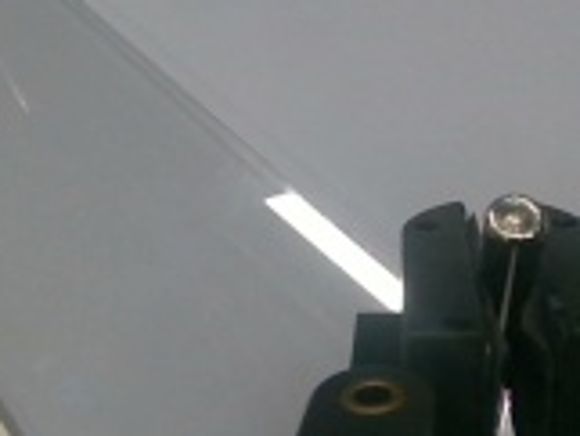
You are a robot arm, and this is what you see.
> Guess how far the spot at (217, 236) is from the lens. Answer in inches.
From where the picture was taken, the spot at (217, 236) is about 7 inches away.
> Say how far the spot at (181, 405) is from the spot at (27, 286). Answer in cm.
The actual distance between the spot at (181, 405) and the spot at (27, 286) is close to 4 centimeters.
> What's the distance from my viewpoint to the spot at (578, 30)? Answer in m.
The spot at (578, 30) appears at a camera distance of 0.19 meters.
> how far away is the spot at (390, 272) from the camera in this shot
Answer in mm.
From where the picture was taken, the spot at (390, 272) is about 155 millimeters away.
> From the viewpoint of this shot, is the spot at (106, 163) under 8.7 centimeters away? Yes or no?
No.
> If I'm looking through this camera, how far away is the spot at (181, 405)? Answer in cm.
The spot at (181, 405) has a depth from the camera of 14 centimeters.
